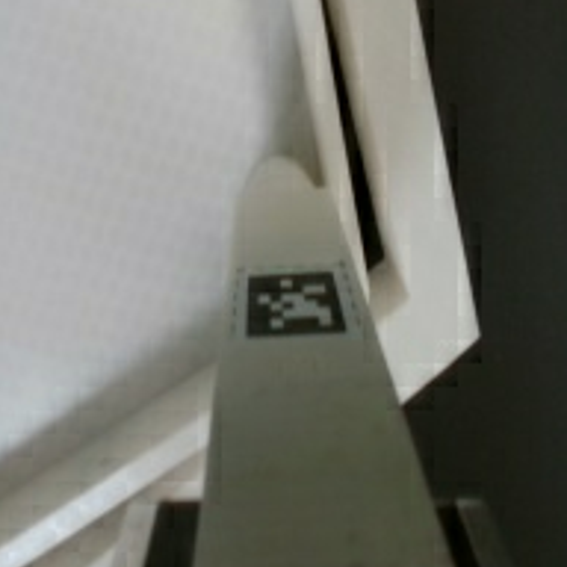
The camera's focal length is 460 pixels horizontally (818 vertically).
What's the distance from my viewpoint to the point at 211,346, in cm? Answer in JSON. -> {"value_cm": 18}
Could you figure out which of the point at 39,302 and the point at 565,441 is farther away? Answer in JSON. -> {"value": "point at 565,441"}
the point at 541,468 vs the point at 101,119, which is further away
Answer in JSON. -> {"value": "point at 541,468"}
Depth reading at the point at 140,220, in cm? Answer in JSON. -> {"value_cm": 17}
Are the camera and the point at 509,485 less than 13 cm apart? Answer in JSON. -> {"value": false}
